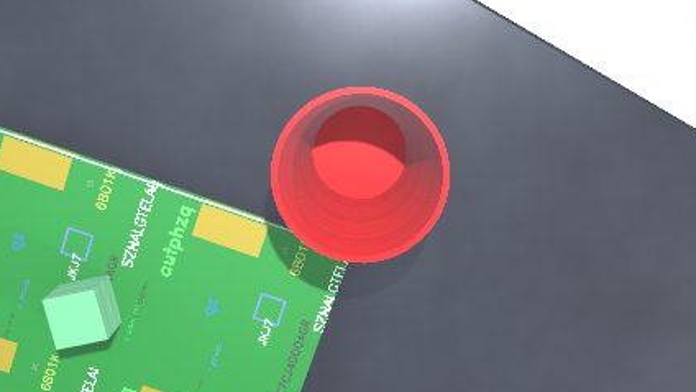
Query: What's the depth to the block seen at (82,312)? Use centimetres. Answer in JSON.
Result: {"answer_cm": 45.1}
Query: How far from the camera would you say the book seen at (173,281) is? Use centimetres. Answer in JSON.
Result: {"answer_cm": 47.7}
Query: Calculate the distance from the cup seen at (360,174) to the block seen at (82,312). Use centimetres. Answer in JSON.
Result: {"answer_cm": 17.0}
Query: I want to know how far the cup seen at (360,174) is from the camera. Use centimetres. Answer in JSON.
Result: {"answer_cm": 47.3}
Query: Range to the surface at (166,143)? Use centimetres. Answer in JSON.
Result: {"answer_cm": 47.5}
Query: Is the surface at (414,4) at less than 100 centimeters from the camera? Answer in JSON.
Result: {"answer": true}
Query: Please report the distance between the lens and the surface at (232,38). Use centimetres. Answer in JSON.
Result: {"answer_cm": 46.3}
Query: Checking: how far is the surface at (677,215) from my camera right now? Use centimetres. Answer in JSON.
Result: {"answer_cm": 48.0}
